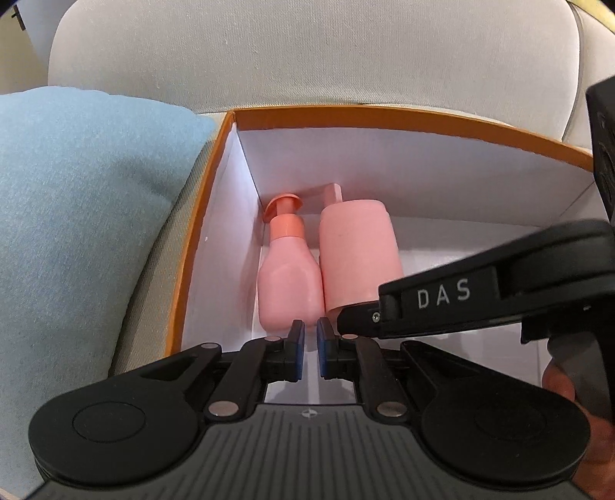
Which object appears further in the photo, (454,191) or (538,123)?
(538,123)

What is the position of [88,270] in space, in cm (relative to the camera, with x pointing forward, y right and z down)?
(16.0, -16.1, 1.3)

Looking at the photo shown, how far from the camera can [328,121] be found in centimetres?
13.9

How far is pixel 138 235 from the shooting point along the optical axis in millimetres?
209

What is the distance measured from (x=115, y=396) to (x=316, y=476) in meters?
0.05

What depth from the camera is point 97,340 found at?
0.537ft

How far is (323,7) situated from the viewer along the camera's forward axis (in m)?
0.24

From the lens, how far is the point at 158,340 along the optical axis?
0.20 metres

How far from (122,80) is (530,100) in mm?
618

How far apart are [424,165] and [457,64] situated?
28.0cm

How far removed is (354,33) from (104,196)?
321 mm

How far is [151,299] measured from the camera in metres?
0.21

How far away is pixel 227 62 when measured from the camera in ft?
0.92

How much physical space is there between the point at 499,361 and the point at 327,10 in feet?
1.29

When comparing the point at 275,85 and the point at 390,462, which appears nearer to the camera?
the point at 390,462

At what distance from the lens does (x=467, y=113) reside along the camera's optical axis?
33.7 centimetres

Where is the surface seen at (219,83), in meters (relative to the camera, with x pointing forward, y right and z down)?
(0.299, -0.115, -0.212)

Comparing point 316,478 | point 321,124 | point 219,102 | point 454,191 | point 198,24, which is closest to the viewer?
point 316,478

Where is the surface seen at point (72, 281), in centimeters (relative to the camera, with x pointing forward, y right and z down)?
(14.6, -16.6, 2.0)

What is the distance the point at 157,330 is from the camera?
201 millimetres

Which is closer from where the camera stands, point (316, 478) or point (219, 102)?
point (316, 478)

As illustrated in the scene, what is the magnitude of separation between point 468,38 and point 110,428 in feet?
1.56

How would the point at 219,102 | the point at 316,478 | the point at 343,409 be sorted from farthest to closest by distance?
the point at 219,102 > the point at 343,409 > the point at 316,478
